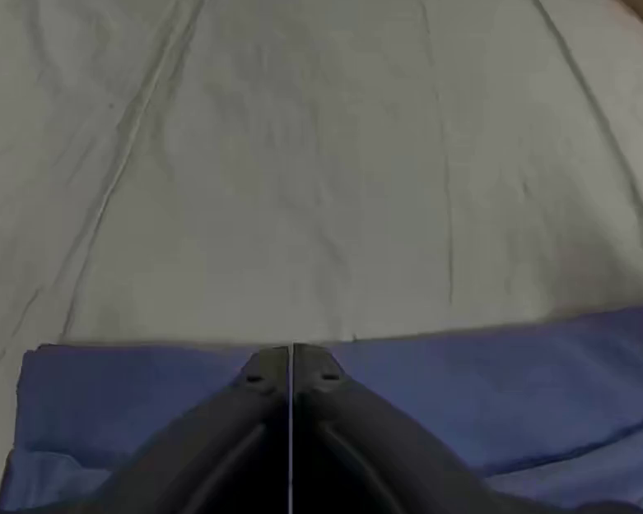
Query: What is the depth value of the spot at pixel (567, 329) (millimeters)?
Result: It's 316 millimeters away.
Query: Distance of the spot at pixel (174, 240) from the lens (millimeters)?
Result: Looks like 305 millimeters.
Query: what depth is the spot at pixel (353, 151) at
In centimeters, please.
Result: Maybe 37.9 centimeters.
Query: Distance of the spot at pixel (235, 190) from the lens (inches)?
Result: Looks like 13.2 inches.
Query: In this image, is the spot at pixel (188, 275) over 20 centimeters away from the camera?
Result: yep
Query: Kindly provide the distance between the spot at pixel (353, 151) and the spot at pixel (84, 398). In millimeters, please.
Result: ~272 millimeters
